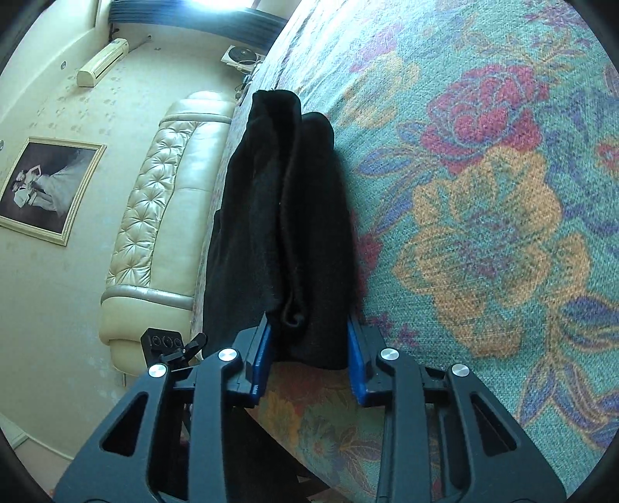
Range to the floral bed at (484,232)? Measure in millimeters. 63 mm
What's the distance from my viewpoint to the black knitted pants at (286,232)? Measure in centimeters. 12.3 cm
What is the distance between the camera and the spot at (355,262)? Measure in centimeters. 12.2 cm
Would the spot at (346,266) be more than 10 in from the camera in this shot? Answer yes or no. no
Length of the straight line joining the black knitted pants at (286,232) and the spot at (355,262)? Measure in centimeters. 3.9 cm
